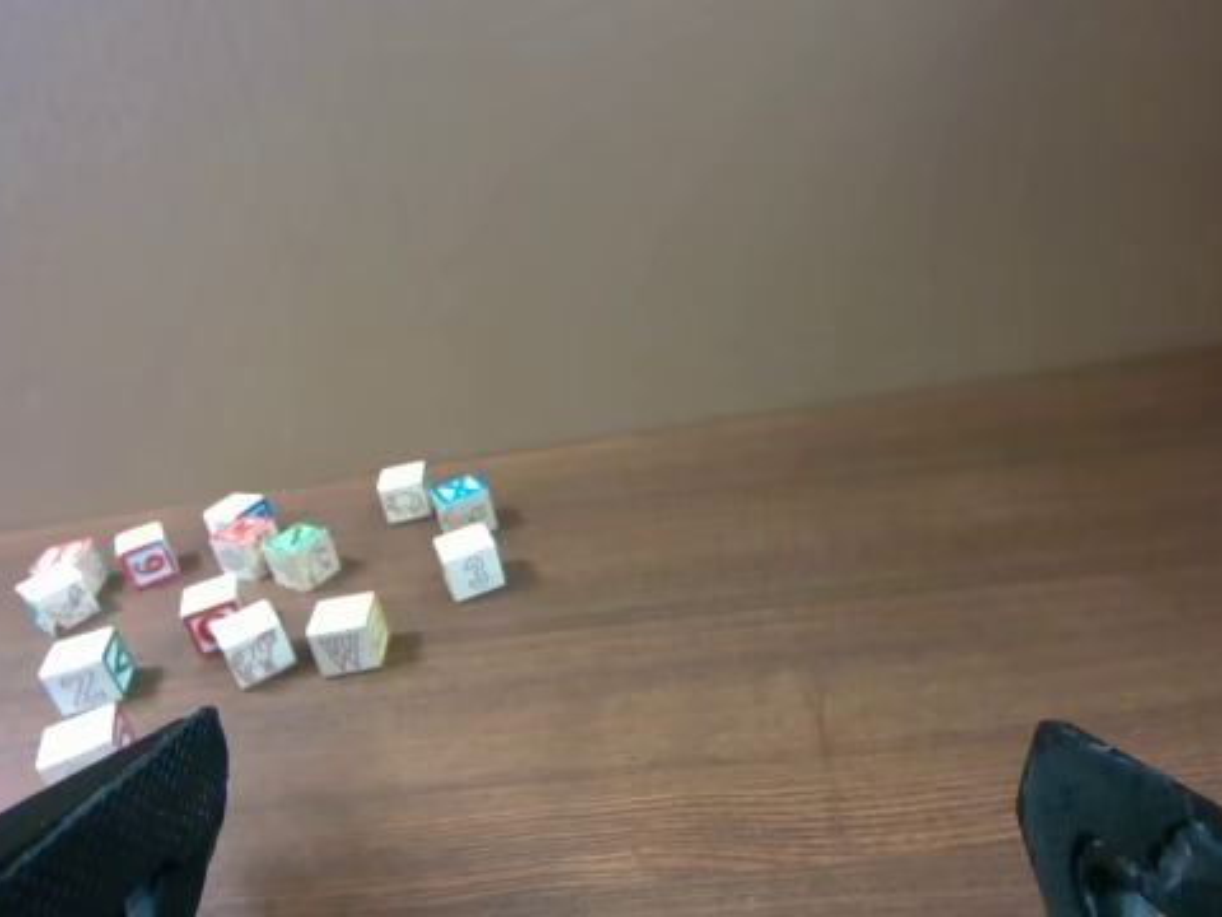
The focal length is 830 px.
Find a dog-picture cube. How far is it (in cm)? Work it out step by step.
Location: (250, 635)
Opposite edges: (238, 611), (271, 677)
Size in pixels = √((271 - 238)² + (677 - 611)²) = 74 px
Real size ≈ 3.9 cm
Depth = focal length · real size / size in pixels = 830 · 3.9 / 74 = 43.7 cm
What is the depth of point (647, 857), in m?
0.297
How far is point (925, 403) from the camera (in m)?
0.592
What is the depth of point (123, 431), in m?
0.633
